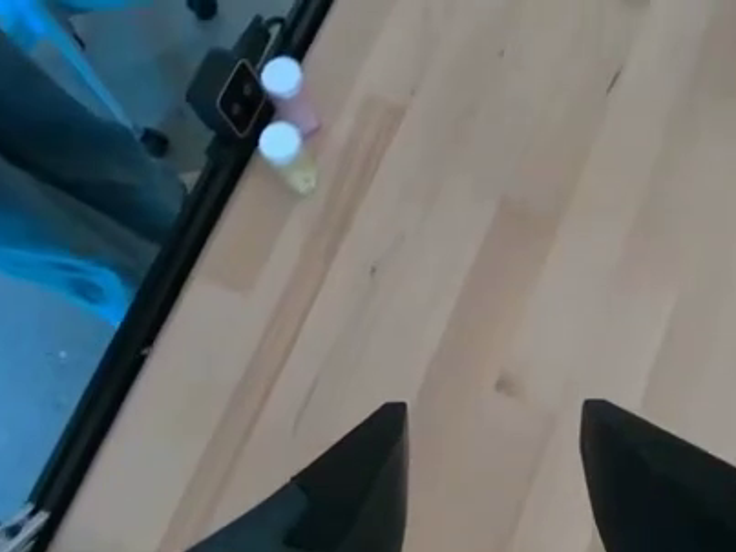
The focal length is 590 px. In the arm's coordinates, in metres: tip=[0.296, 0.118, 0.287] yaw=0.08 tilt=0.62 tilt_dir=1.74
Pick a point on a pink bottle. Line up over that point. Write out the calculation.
Pink bottle: at (282, 75)
Going straight down, the gripper lands at: (487, 459)
Error right in the image ≈ -0.134 m
Error up in the image ≈ 0.248 m
Image right, in the arm's axes = (cos(yaw), sin(yaw)) = (cos(0.08), sin(0.08)) = (0.997, 0.080)
Image up, in the arm's axes = (-sin(yaw), cos(yaw)) = (-0.080, 0.997)
Move = error right × image right + error up × image up = -0.134 × (0.997, 0.080) + 0.248 × (-0.080, 0.997) = (-0.153, 0.237) m
Target = tip + move = (0.296, 0.118) + (-0.153, 0.237) = (0.143, 0.355) m
Length of the move = √((-0.153)² + 0.237²) = 0.282 m
Lined up before the move (within 0.02 m)? 0.282 ≥ 0.02, so no
